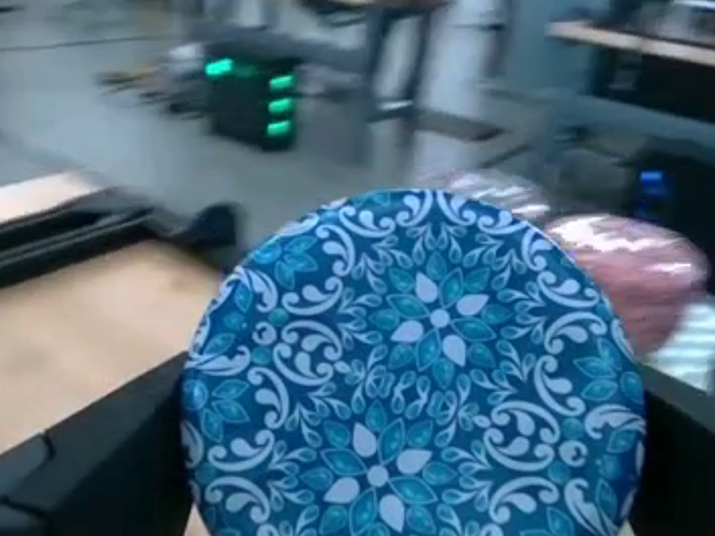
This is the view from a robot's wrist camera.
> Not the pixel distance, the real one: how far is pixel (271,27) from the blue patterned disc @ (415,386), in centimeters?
424cm
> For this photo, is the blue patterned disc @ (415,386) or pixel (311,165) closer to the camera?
The blue patterned disc @ (415,386)
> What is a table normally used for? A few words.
putting or working on things
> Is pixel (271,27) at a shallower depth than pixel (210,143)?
No
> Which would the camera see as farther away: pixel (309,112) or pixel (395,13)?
Pixel (309,112)
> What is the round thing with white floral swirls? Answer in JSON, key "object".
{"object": "blue patterned disc"}
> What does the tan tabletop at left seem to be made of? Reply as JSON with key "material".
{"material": "wood"}
